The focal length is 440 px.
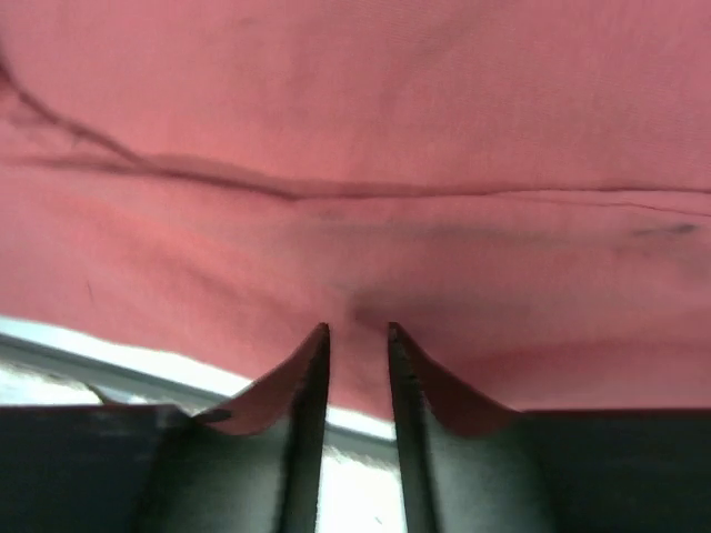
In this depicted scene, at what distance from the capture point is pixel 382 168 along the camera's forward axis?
0.12 metres

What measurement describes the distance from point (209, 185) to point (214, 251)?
25 mm

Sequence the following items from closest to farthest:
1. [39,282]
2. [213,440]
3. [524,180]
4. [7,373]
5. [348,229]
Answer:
[213,440]
[524,180]
[348,229]
[39,282]
[7,373]

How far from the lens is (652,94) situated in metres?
0.10

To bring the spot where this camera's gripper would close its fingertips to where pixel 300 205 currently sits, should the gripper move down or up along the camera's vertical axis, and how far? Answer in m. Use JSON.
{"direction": "up", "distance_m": 0.039}

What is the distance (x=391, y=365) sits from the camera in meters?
0.15

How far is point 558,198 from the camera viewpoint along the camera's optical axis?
0.11 meters

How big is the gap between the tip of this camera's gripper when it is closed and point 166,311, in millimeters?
87

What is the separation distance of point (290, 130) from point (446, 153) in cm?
4.5

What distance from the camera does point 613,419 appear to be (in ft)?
0.11

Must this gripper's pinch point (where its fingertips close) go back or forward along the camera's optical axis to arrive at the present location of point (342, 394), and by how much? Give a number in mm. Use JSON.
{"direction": "forward", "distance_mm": 27}

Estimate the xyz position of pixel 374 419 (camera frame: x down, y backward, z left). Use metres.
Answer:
(0.061, -0.181, -0.004)

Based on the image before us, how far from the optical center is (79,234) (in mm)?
173

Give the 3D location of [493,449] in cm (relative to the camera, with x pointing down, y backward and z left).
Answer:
(1.7, -4.3, -1.3)

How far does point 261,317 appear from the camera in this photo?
0.17 metres

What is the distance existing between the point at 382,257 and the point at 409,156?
0.108 ft

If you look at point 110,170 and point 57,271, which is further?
point 57,271

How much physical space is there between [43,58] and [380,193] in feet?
0.38

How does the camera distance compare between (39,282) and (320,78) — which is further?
(39,282)

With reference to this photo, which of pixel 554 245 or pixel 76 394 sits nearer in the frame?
pixel 554 245

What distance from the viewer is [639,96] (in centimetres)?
9.7

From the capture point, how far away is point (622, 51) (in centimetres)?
9.4

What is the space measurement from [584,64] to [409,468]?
3.81 inches

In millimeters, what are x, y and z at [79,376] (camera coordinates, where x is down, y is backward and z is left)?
(56, -233, 154)

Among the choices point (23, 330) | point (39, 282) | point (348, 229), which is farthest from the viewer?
point (23, 330)

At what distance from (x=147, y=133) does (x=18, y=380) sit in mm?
198

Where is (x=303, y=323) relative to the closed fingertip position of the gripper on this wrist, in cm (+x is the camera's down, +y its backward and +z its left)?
(0.1, -1.3, 2.1)
